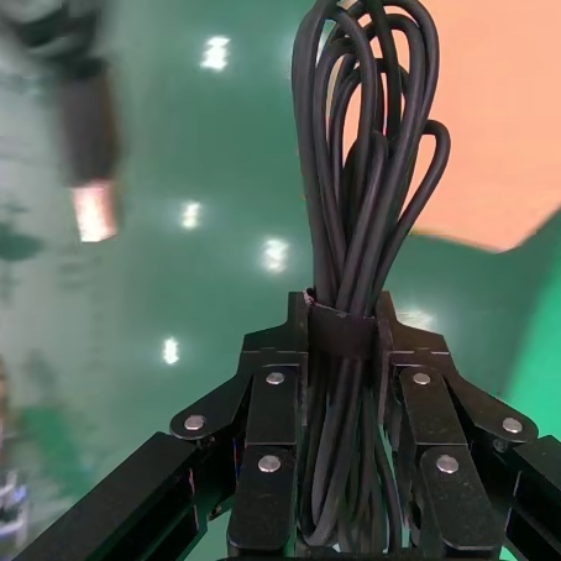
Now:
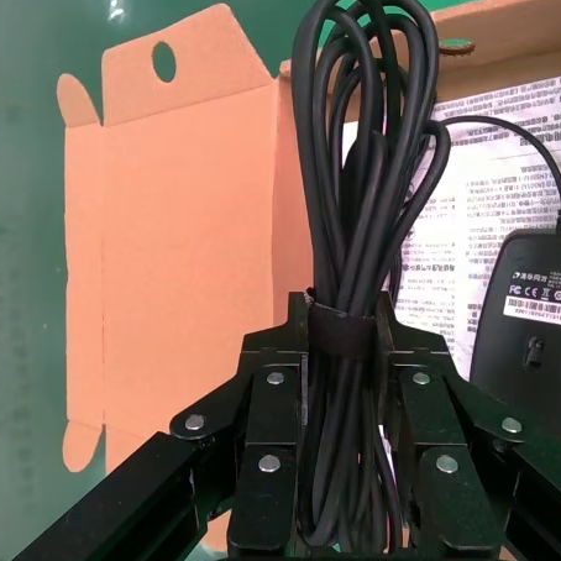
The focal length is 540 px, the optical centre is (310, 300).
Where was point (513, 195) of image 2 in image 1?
out of view
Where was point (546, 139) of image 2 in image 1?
out of view
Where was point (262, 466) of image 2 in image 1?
on the gripper
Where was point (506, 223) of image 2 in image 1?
out of view
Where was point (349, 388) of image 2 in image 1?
moved
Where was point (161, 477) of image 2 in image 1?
on the gripper
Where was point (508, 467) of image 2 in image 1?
on the gripper
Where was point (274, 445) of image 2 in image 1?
on the gripper
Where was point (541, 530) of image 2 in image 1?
on the gripper
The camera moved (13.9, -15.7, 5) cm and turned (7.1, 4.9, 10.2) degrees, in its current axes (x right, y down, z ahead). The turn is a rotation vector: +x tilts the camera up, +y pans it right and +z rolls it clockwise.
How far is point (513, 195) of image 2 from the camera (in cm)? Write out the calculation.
Same point in image 1: out of view, so can't triangulate
Estimated depth ~ 23.6 cm
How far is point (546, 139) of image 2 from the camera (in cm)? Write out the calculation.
Same point in image 1: out of view, so can't triangulate
Estimated depth ~ 22.4 cm
